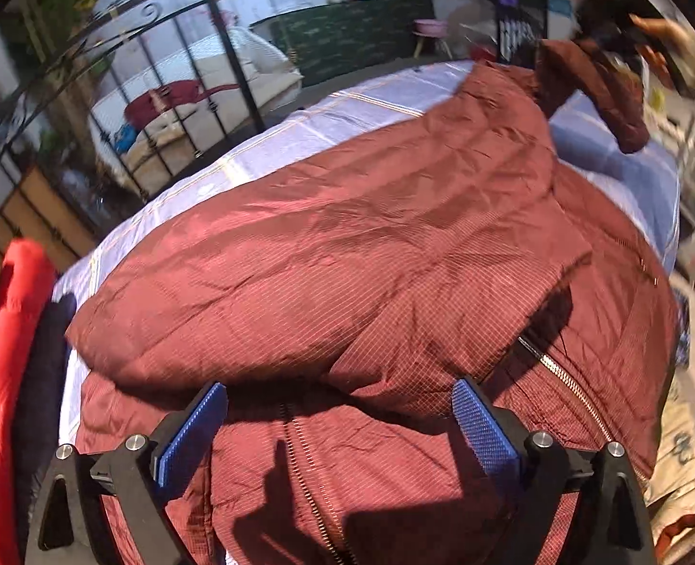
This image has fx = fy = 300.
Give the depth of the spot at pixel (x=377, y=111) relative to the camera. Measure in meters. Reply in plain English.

The estimated depth of the spot at pixel (x=377, y=111) from the camera is 0.488 meters.

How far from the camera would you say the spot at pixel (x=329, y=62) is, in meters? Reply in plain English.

The spot at pixel (x=329, y=62) sits 2.096 meters from the camera.

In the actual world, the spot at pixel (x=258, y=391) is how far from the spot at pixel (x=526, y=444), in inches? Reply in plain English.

The spot at pixel (x=526, y=444) lies at a distance from the spot at pixel (x=258, y=391) of about 5.7 inches.

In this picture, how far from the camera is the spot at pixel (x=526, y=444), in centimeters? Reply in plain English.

The distance from the camera to the spot at pixel (x=526, y=444) is 6.3 centimeters.

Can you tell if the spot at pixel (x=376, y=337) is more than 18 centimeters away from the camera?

nope

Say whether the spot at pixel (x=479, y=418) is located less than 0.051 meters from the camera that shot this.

nope

